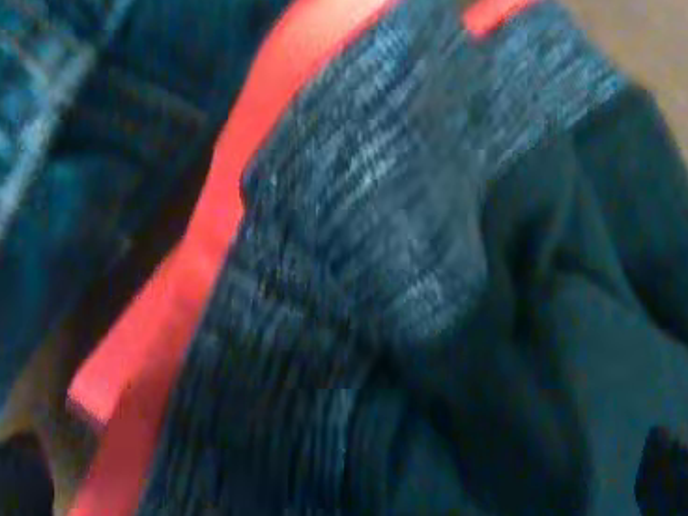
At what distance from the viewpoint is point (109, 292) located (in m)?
0.16

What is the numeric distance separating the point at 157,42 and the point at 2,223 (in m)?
0.04

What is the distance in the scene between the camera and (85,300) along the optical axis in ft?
0.52

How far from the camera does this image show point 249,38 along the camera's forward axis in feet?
0.43

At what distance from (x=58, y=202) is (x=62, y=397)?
0.07 meters

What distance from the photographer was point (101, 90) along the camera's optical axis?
0.11m

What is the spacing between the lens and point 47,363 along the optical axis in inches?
6.10

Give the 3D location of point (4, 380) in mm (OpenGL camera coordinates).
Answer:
(-63, -23, -114)

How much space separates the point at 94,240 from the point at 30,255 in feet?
0.05

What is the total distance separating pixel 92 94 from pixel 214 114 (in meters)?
0.03

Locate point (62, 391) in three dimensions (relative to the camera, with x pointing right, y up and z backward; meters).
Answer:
(-0.071, -0.034, -0.154)

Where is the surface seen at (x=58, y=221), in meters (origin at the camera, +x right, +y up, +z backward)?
(-0.050, 0.006, -0.107)

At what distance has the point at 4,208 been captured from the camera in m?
0.10

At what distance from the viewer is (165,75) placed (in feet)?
0.38

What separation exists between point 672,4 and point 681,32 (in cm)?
1.1

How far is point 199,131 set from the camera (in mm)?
129

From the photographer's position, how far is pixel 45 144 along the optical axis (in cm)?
10.2
